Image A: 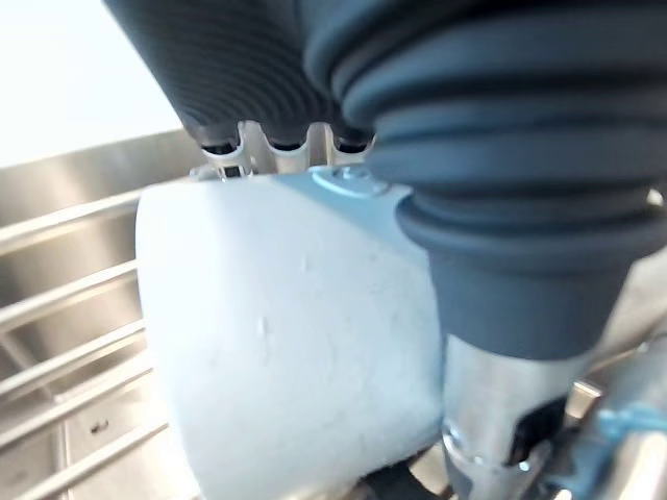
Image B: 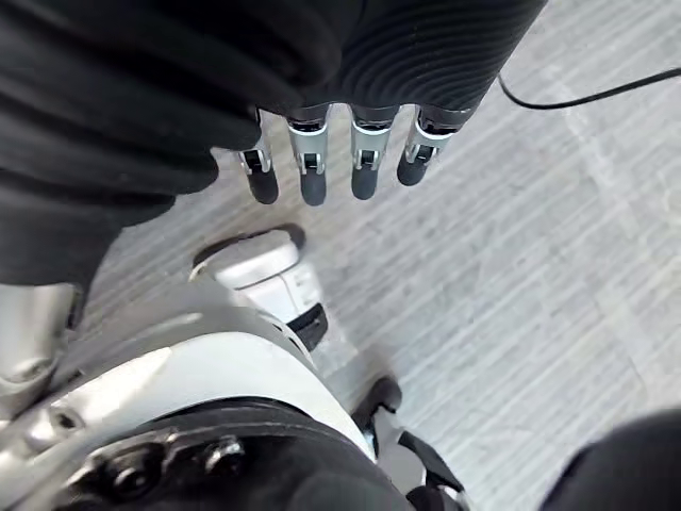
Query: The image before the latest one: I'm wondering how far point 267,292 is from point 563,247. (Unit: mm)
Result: 51
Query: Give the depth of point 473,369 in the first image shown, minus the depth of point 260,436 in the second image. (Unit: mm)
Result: -39
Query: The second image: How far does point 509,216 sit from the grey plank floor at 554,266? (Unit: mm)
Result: 152
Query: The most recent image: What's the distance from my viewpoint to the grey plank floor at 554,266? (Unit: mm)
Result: 686
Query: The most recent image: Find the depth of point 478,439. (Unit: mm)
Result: 661
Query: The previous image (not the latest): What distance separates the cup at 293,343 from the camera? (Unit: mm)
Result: 60
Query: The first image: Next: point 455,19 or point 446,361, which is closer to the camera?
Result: point 455,19
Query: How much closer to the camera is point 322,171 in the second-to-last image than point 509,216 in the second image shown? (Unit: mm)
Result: 575
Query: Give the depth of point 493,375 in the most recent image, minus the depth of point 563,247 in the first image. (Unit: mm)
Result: 616
